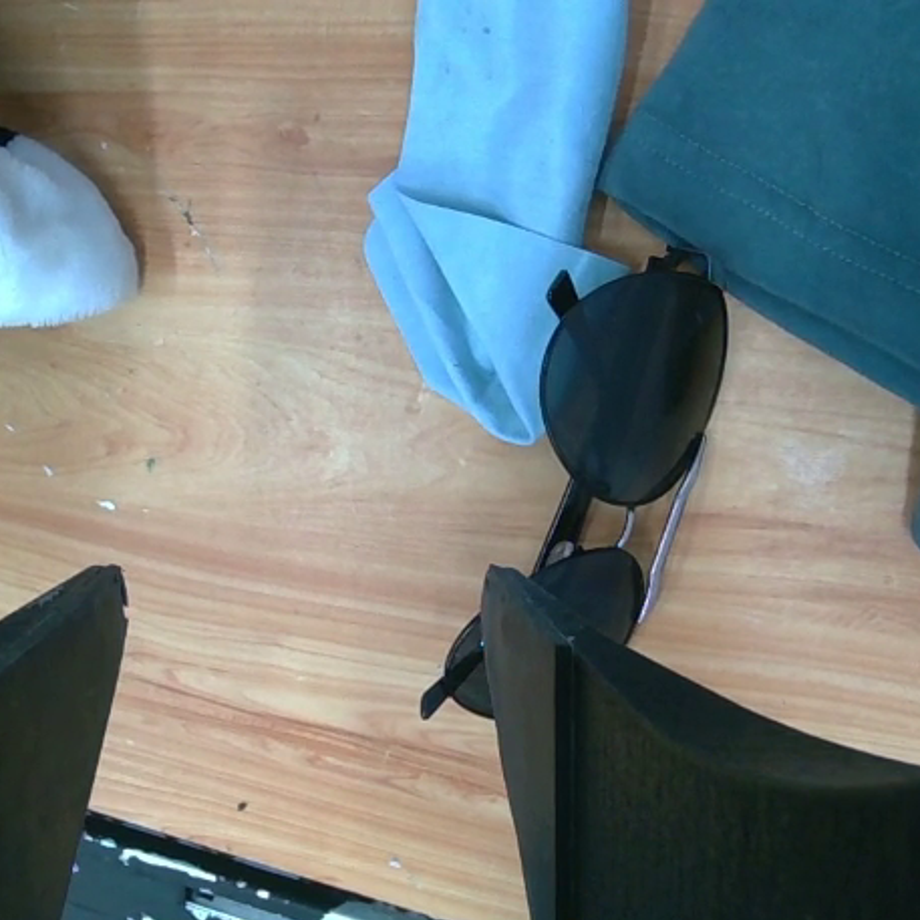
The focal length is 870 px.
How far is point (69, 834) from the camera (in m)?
0.120
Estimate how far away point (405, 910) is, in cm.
31.6
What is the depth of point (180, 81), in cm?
25.3
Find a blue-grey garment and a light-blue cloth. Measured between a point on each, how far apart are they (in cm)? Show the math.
Blue-grey garment: pixel (914, 160), depth: about 19.5 cm
Light-blue cloth: pixel (476, 232), depth: about 22.3 cm
Difference in the image plane: about 9.6 cm
Depth difference = 22.3 - 19.5 = 2.8 cm
Total distance = sqrt(difference in the image plane^2 + depth difference^2) = sqrt(9.6^2 + 2.8^2) = 10.0 cm
